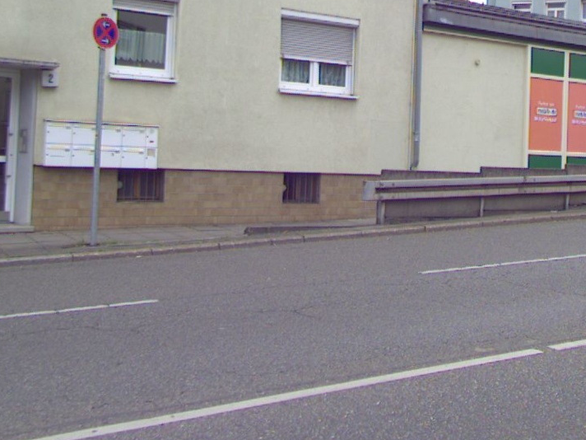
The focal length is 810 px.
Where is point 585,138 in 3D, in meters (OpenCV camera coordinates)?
(6.62, -1.76, 17.85)

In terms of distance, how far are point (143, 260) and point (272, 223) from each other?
2773 mm

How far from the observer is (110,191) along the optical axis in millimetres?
12826

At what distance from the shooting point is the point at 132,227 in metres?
12.2

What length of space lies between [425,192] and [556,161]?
124 inches

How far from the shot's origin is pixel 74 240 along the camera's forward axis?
1081 cm

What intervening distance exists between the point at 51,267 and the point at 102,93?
13.3 feet

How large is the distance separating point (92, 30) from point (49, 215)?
3018 millimetres

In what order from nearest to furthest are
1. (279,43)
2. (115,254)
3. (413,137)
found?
(115,254) < (279,43) < (413,137)

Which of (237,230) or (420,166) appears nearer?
(237,230)

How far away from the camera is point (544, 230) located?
11932 millimetres

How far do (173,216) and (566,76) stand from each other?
947 cm

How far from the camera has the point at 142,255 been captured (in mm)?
10149

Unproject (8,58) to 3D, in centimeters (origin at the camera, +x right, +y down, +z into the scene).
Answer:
(-402, -222, 1161)

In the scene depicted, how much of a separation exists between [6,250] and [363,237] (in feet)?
15.1

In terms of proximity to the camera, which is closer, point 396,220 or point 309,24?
point 396,220

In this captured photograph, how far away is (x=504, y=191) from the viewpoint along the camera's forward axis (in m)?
14.4

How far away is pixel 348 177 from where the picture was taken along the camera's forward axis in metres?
14.9

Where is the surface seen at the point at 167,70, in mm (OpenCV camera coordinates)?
(-2017, -2323, 13097)

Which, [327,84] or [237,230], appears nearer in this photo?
[237,230]

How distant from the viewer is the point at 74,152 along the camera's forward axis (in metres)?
12.3

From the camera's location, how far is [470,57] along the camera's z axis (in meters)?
16.1

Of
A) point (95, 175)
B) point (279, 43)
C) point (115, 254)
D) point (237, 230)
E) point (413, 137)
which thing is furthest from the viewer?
point (413, 137)
